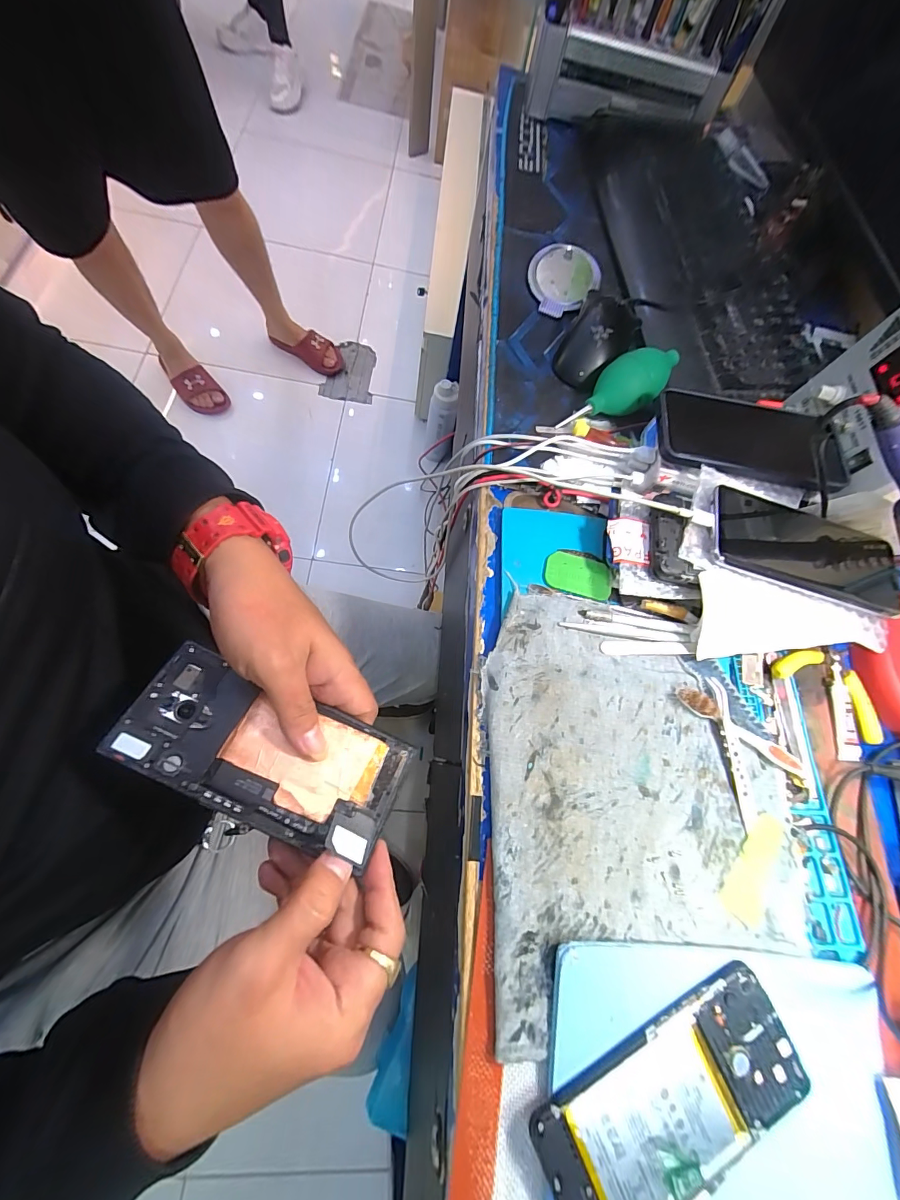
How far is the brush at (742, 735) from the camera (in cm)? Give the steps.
Opposite edges: (676, 690), (807, 778)
Physical size parallel to the image plane: about 11.9 cm
Size in pixels = sqrt((807 - 676)^2 + (778 - 690)^2) = 158 px
Focal length: about 430 px
Distance = focal length * physical size / size in pixels = 430 * 11.9 / 158 = 32.4 cm
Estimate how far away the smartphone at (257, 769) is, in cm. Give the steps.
Opposite edges: (135, 701), (388, 819)
Physical size parallel to the image plane: about 16.6 cm
Size in pixels = sqrt((388 - 135)^2 + (819 - 701)^2) = 279 px
Distance = focal length * physical size / size in pixels = 430 * 16.6 / 279 = 25.6 cm
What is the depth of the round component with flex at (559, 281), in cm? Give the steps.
Opposite edges: (557, 243), (557, 319)
Physical size parallel to the image plane: about 8.7 cm
Size in pixels = 319 - 243 = 76 px
Distance = focal length * physical size / size in pixels = 430 * 8.7 / 76 = 49.2 cm
